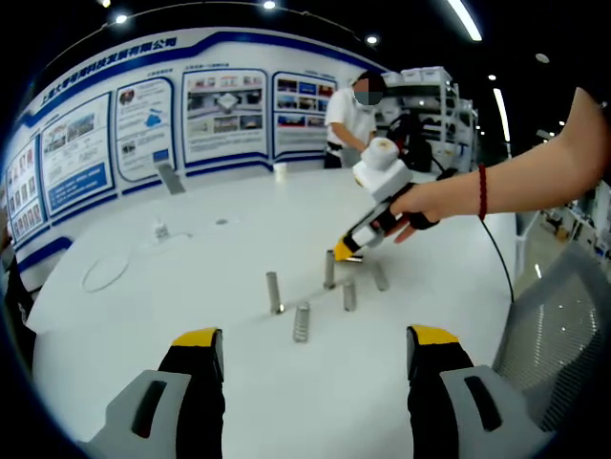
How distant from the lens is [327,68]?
2.096 m

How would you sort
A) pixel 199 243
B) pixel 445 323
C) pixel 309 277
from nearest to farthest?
pixel 445 323
pixel 309 277
pixel 199 243

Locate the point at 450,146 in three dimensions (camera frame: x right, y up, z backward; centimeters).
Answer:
(197.3, 124.5, -218.1)

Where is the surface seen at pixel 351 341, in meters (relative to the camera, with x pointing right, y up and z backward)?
(0.044, -0.117, -0.196)

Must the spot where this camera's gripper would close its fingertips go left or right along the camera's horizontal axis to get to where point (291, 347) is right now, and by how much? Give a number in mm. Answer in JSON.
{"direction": "left", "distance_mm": 24}

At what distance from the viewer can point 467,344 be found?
0.531 feet

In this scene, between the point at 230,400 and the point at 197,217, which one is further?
the point at 197,217

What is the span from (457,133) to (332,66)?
81.57 inches

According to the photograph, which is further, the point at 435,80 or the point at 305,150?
the point at 305,150

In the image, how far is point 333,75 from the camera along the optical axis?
2185 mm

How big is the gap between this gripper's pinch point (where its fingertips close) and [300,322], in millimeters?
116

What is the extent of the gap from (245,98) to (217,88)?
1.170ft

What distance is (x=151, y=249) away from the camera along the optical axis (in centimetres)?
37.1

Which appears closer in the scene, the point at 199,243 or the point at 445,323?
the point at 445,323

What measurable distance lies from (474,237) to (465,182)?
34.5cm

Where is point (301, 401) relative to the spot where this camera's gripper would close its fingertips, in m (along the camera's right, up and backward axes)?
(-0.012, -0.088, -0.019)

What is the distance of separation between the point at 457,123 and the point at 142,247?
3593 millimetres

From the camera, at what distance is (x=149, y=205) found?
0.730 metres

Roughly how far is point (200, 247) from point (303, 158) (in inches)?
92.81

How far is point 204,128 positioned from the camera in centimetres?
167.6

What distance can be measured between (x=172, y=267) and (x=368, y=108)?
1649 millimetres

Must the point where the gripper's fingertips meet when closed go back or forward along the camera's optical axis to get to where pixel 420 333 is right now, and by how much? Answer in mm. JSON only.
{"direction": "back", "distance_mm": 30}

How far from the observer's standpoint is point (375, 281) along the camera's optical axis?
0.284 meters

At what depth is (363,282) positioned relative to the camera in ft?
0.951

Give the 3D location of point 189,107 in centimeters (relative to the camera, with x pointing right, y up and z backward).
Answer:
(-122.6, 128.1, -147.4)

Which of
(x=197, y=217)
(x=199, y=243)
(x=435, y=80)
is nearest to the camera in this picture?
(x=199, y=243)

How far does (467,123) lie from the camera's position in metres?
2.242
